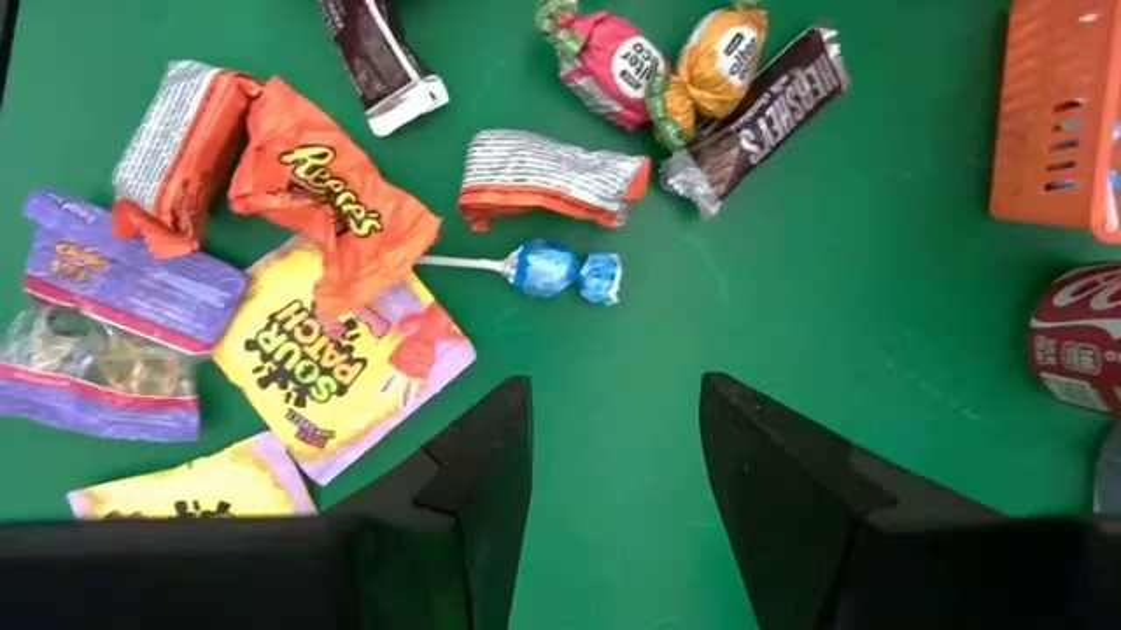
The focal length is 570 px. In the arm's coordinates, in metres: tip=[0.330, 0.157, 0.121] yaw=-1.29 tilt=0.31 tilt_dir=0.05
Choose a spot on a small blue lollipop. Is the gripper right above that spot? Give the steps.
Small blue lollipop: pixel (538, 268)
Spot straight below the gripper: (558, 344)
Error right in the picture ~ -0.009 m
Error up in the picture ~ 0.030 m
Picture right, in the arm's axes = (cos(yaw), sin(yaw)) = (cos(-1.29), sin(-1.29)) = (0.277, -0.961)
Picture up, in the arm's axes = (-sin(yaw), cos(yaw)) = (0.961, 0.277)
Move = error right * picture right + error up * picture up = -0.009 * (0.277, -0.961) + 0.030 * (0.961, 0.277) = (0.026, 0.017) m
New position = tip + move = (0.330, 0.157) + (0.026, 0.017) = (0.356, 0.174) m
Length of the move = sqrt(0.026**2 + 0.017**2) = 0.031 m
Lined up (within 0.02 m)? 0.031 >= 0.02, so no
